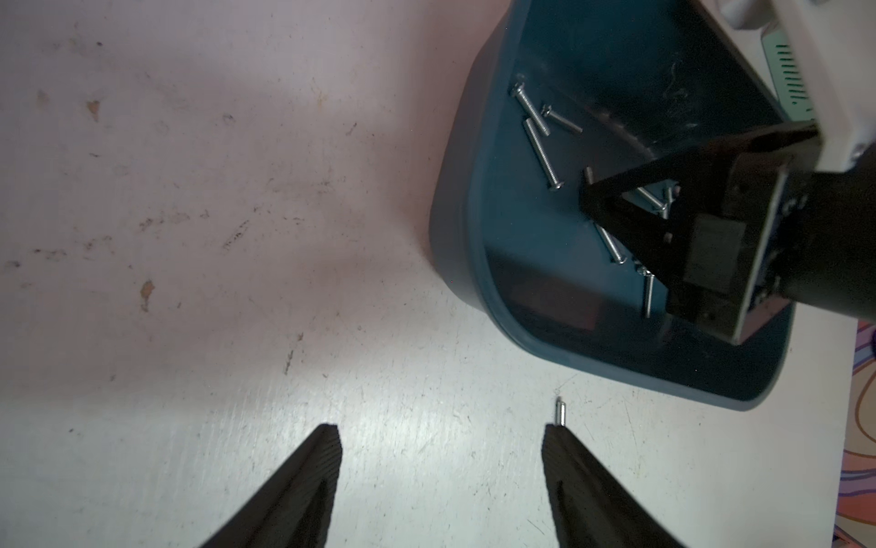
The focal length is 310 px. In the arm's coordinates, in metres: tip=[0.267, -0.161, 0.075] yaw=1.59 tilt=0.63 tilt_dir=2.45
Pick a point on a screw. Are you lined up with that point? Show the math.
Screw: at (555, 181)
Spot straight below the gripper: (383, 377)
Offset right in the picture ≈ 0.104 m
Offset up in the picture ≈ 0.099 m
Picture right, in the arm's axes = (cos(yaw), sin(yaw)) = (cos(1.59), sin(1.59)) = (-0.019, 1.000)
Picture up, in the arm's axes = (-sin(yaw), cos(yaw)) = (-1.000, -0.019)
Move = offset right × picture right + offset up × picture up = 0.104 × (-0.019, 1.000) + 0.099 × (-1.000, -0.019) = (-0.101, 0.102) m
Target = tip + move = (0.267, -0.161) + (-0.101, 0.102) = (0.166, -0.059) m
Distance to move = √((-0.101)² + 0.102²) = 0.144 m
Lined up (within 0.02 m)? 0.144 ≥ 0.02, so no
